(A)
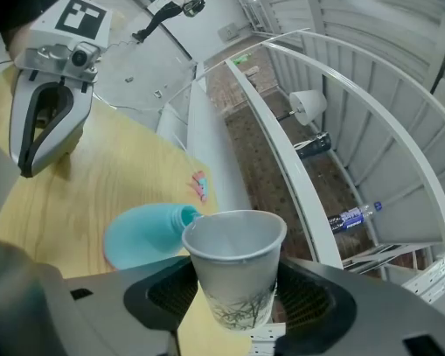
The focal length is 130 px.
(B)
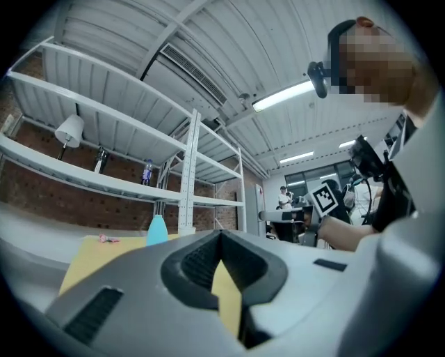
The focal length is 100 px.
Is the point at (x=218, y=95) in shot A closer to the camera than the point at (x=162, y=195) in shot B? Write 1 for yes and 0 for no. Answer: 0
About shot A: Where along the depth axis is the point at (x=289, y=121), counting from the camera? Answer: 48.1 in
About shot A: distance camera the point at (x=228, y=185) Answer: 35.4 in
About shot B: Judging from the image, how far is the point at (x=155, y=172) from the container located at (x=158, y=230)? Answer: 44.2 in
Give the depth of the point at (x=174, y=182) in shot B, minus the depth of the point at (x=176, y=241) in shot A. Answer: 51.0 in
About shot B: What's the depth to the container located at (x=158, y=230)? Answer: 11.5 in
